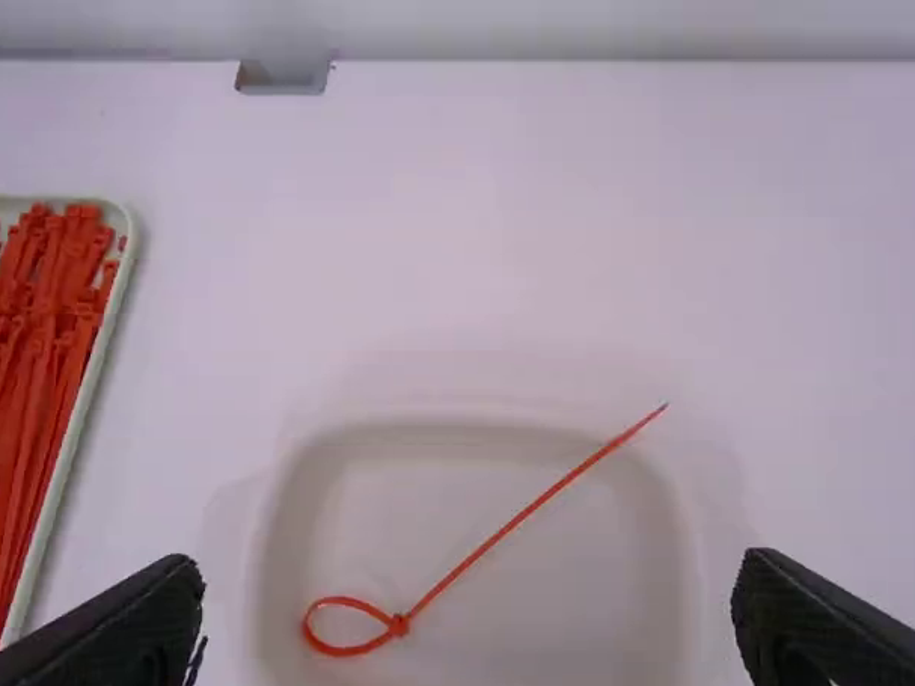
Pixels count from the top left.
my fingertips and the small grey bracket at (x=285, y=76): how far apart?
~42.2 centimeters

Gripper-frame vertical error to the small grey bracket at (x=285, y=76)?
up 7.8 centimeters

